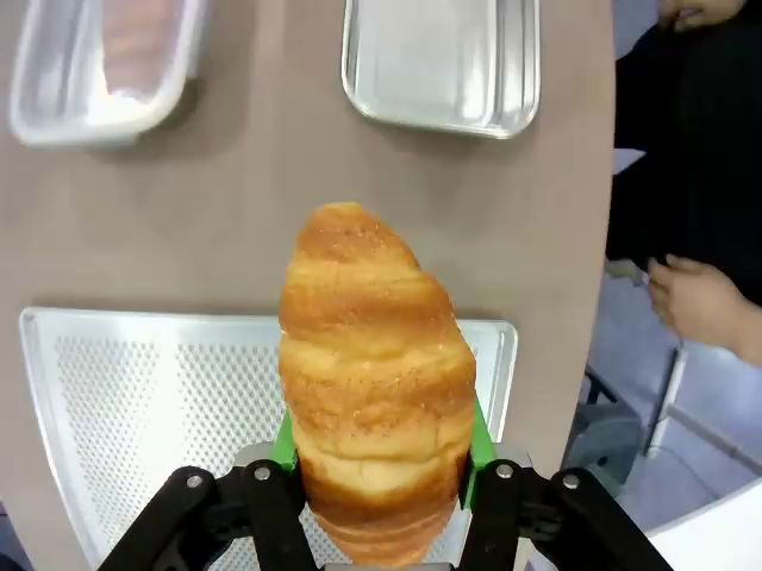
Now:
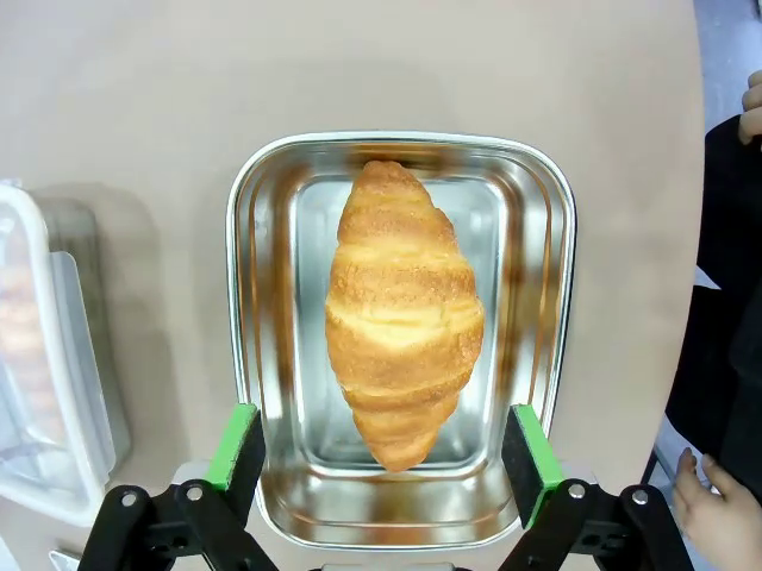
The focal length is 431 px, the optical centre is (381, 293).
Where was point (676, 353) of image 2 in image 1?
[611, 82]
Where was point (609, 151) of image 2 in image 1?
out of view
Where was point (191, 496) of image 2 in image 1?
on the gripper
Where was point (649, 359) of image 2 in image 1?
[592, 78]
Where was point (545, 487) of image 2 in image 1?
on the gripper
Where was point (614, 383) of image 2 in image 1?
[572, 87]
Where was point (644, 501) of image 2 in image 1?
on the gripper
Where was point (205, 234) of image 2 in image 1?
out of view
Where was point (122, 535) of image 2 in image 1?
on the gripper
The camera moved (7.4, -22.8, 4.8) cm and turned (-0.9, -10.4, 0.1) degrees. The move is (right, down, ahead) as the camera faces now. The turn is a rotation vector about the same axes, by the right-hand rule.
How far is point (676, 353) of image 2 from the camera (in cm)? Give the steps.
Match in image 1: (611, 82)
Lens distortion: too large to triangulate
Depth by eye ≈ 21.8 cm
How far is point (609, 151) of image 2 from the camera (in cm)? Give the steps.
Match in image 1: out of view, so can't triangulate
Depth by eye ≈ 19.1 cm
